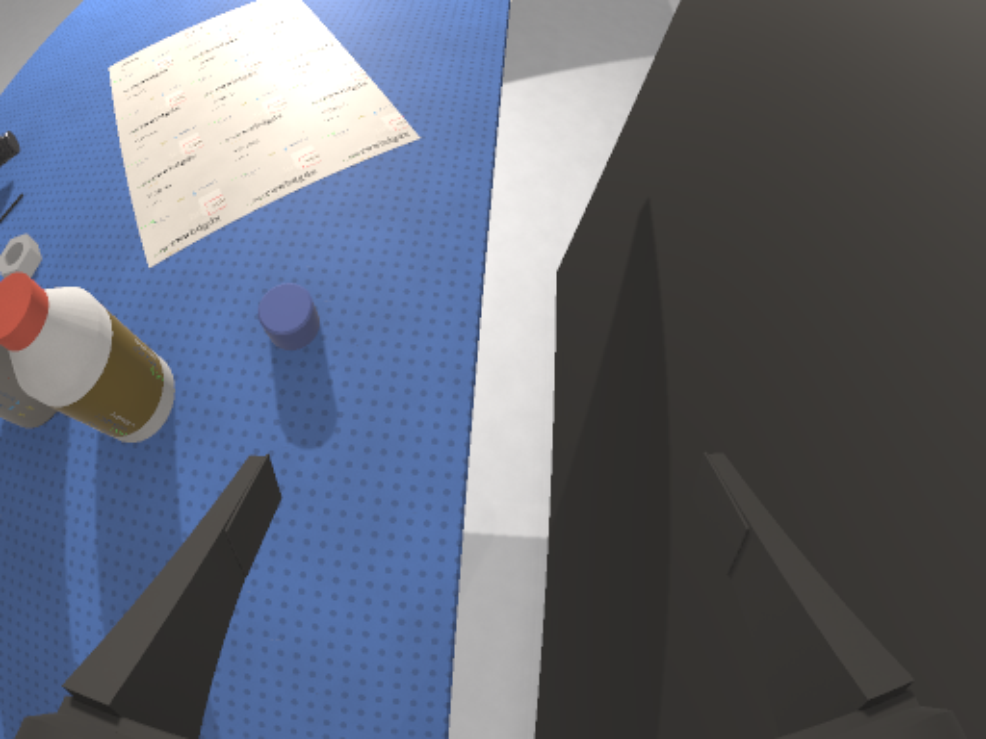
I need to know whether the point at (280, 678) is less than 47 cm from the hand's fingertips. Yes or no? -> Yes.
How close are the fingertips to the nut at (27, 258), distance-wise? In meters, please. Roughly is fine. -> 0.38 m.
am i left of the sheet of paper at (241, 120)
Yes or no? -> No.
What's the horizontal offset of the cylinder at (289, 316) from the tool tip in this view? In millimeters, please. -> Left 104 mm.
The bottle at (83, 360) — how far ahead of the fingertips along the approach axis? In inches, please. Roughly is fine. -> 2 in.
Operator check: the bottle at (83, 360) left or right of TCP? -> Left.
